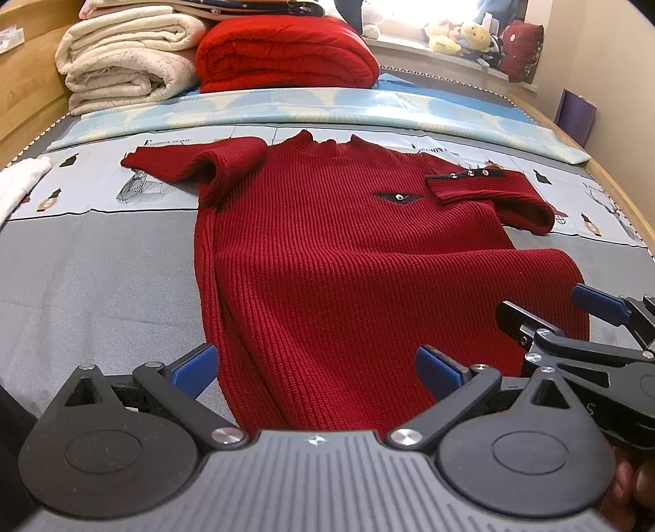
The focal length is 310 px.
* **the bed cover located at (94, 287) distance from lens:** 33 centimeters
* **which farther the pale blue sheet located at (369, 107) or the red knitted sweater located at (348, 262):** the pale blue sheet
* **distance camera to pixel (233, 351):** 28 centimeters
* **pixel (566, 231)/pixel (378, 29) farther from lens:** pixel (378, 29)
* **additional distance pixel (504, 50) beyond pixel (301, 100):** 29 centimeters
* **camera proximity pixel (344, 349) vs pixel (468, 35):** pixel (344, 349)
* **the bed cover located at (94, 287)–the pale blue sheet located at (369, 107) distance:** 79 centimeters
